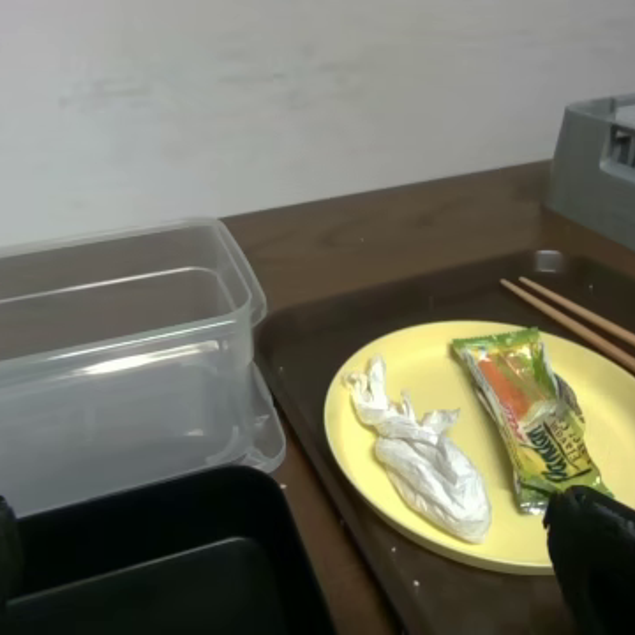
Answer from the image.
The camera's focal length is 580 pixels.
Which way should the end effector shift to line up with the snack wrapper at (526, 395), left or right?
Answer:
right
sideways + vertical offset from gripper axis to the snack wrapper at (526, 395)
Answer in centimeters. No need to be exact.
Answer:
right: 15 cm, down: 12 cm
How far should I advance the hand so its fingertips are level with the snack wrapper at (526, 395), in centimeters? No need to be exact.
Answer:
roughly 22 cm
